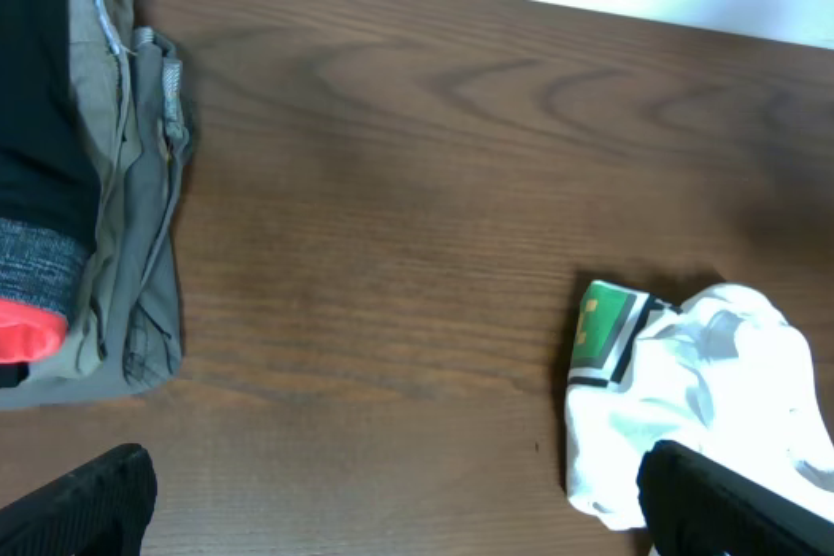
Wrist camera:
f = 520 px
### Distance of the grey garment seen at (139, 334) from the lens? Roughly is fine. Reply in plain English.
Around 30 centimeters.

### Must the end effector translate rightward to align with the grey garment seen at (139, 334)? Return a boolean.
False

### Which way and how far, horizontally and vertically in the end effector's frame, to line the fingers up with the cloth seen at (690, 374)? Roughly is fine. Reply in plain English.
The gripper should go 20 centimeters right and 13 centimeters down.

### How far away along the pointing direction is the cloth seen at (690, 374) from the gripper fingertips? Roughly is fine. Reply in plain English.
21 centimeters ahead.

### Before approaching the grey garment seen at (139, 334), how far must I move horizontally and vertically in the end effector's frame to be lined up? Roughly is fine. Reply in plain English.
It's 15 centimeters left and 9 centimeters down.

